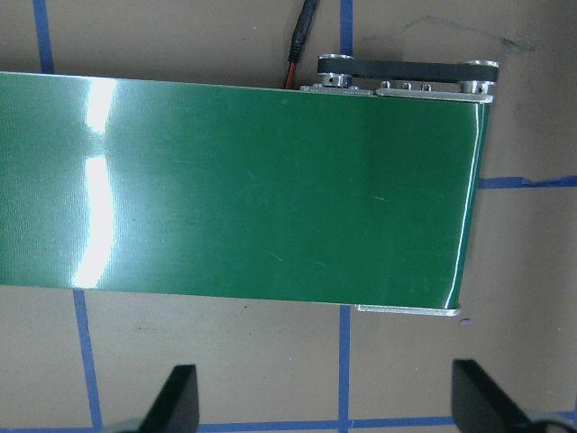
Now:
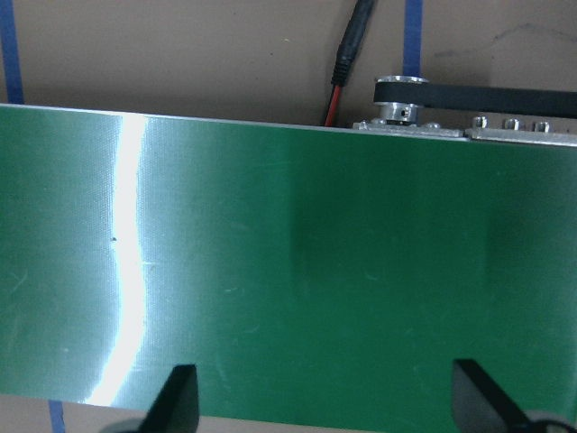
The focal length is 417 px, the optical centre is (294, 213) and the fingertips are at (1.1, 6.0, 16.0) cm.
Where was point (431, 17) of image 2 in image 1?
[359, 12]
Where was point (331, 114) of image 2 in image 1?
[289, 82]
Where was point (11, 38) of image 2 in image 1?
[44, 27]
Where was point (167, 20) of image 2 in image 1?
[164, 13]
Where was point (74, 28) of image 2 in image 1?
[91, 19]
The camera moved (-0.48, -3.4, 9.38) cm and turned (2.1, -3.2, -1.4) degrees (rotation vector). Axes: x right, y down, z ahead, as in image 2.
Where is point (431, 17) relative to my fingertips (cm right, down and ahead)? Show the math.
In image 1: (359, 12)
Lens distortion: small
With the camera's turn undone = (359, 12) rotated by (-2.1, 3.2, 1.4) degrees = (386, 30)
Disparity in x = 386 - 431 = -45 px
Pixels from centre = 386 - 294 = 92 px
Depth = (focal length * move right - pixels from centre * move ahead) / disparity = (417 * (-0.48) - 92 * 9.38) / (-45) = (-200.16 - 862.96) / (-45) = -1063.12 / (-45) = 23.6 cm
Right of the camera = (x - centre x) * depth / focal length = (431 - 294) * 23.6 / 417 = 7.8 cm
Down from the camera = (y - centre y) * depth / focal length = (17 - 213) * 23.6 / 417 = -11.1 cm
From the fingertips = (right, down, depth) - fingertips = (7.8, -11.1, 23.6) - (1.1, 6.0, 16.0) = (6.7, -17.1, 7.6) cm
Would closing now pinch that exact spot? no
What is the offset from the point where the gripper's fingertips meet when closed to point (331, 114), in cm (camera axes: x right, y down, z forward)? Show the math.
In image 1: (289, 82)
Lens distortion: small
With the camera's turn undone = (289, 82) rotated by (-2.1, 3.2, 1.4) degrees = (315, 99)
Disparity in x = 315 - 331 = -16 px
Pixels from centre = 315 - 294 = 21 px
Depth = (focal length * move right - pixels from centre * move ahead) / disparity = (417 * (-0.48) - 21 * 9.38) / (-16) = (-200.16 - 196.98) / (-16) = -397.14 / (-16) = 24.8 cm
Right of the camera = (x - centre x) * depth / focal length = (331 - 294) * 24.8 / 417 = 2.2 cm
Down from the camera = (y - centre y) * depth / focal length = (114 - 213) * 24.8 / 417 = -5.9 cm
From the fingertips = (right, down, depth) - fingertips = (2.2, -5.9, 24.8) - (1.1, 6.0, 16.0) = (1.1, -11.9, 8.8) cm
Would closing now pinch that exact spot? no
